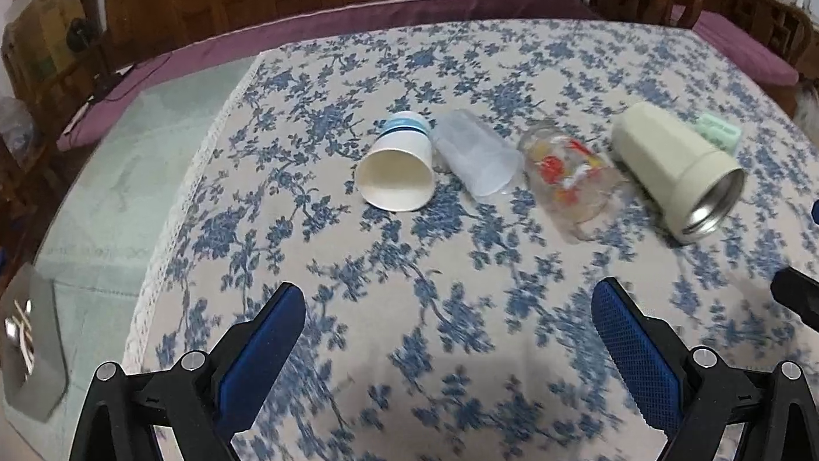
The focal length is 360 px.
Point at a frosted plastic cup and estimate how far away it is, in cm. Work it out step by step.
Location: (478, 160)
Edges: (443, 113), (507, 187)
Span in pixels = √((507 - 443)² + (187 - 113)²) = 98 px
Physical span ≈ 9.6 cm
Depth = focal length · physical span / span in pixels = 360 · 9.6 / 98 = 35.3 cm
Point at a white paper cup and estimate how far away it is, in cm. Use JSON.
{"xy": [399, 168], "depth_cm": 30.5}
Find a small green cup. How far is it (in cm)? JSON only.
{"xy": [720, 132], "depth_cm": 33.0}
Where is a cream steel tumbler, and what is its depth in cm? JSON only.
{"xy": [675, 168], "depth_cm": 26.2}
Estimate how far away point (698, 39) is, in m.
0.641
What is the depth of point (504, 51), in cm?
54.9
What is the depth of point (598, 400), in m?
0.201
